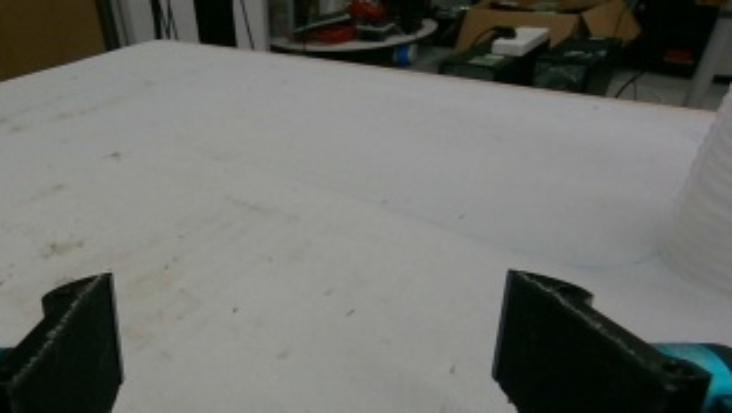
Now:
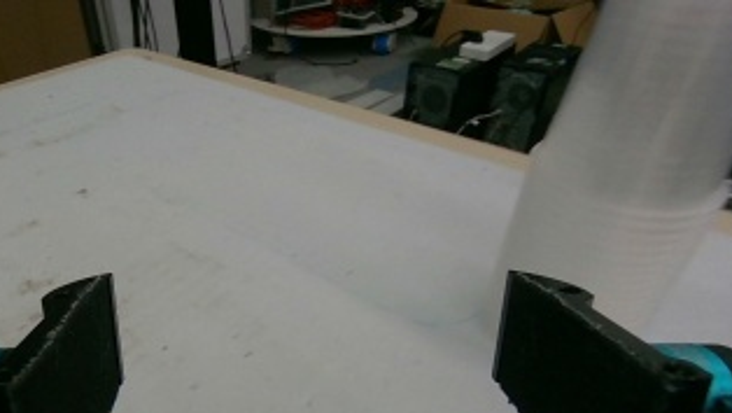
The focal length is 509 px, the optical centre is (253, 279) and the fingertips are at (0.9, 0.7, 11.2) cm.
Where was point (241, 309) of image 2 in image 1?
[329, 261]
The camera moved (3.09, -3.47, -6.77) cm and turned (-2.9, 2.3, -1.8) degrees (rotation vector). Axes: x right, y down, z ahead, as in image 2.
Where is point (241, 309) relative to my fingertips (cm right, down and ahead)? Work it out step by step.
Same point in image 1: (329, 261)
Lens distortion: small
Corrected for the turn = (329, 261) rotated by (2.9, -2.3, 1.8) degrees = (309, 237)
Parallax in y = 237 - 309 = -72 px
Pixels from centre = 237 - 279 = -42 px
Depth = (focal length * move down - pixels from centre * move ahead) / parallax = (509 * (-3.47) - (-42) * (-6.77)) / (-72) = (-1766.23 - 284.34) / (-72) = -2050.57 / (-72) = 28.5 cm
Right of the camera = (x - centre x) * depth / focal length = (241 - 253) * 28.5 / 509 = -0.7 cm
Down from the camera = (y - centre y) * depth / focal length = (309 - 279) * 28.5 / 509 = 1.7 cm
From the fingertips = (right, down, depth) - fingertips = (-0.7, 1.7, 28.5) - (0.9, 0.7, 11.2) = (-1.6, 1.0, 17.3) cm
If I closed now, would that point be between the fingertips? no
